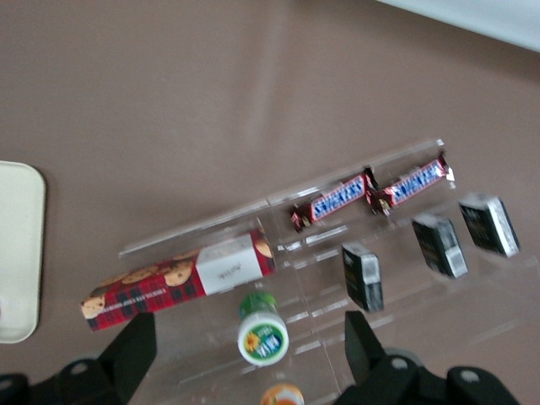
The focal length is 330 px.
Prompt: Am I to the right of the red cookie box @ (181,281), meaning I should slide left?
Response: Yes

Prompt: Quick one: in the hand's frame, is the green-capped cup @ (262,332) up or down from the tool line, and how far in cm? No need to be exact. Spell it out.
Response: Down eleven centimetres

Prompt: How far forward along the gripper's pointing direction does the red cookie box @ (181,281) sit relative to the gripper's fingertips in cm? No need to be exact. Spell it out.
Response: Twenty-three centimetres

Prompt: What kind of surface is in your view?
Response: It is a plain, brownish-grey flat surface.

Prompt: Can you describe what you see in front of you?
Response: A clear divided tray holds a plaid cookie box, two Snickers bars, small black boxes and round containers with green and orange tops, with dark gripper parts at the bottom edge.

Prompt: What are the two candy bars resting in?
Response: A clear plastic tray

